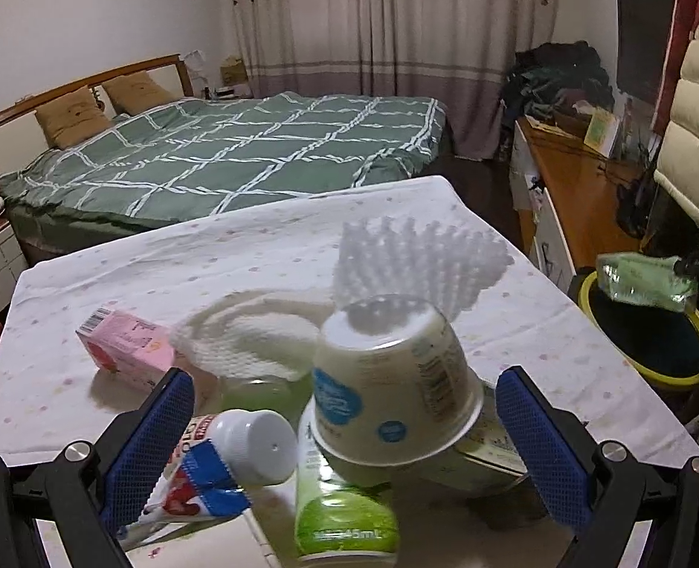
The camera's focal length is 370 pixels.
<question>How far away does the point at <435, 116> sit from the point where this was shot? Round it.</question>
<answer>around 71 in</answer>
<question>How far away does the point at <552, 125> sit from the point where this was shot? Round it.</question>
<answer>around 65 in</answer>
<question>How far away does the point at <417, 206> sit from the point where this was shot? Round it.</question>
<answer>around 19 in</answer>
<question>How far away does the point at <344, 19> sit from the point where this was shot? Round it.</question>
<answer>around 98 in</answer>
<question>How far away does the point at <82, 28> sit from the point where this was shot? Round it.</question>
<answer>around 61 in</answer>
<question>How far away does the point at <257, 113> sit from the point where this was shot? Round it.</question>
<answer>around 74 in</answer>
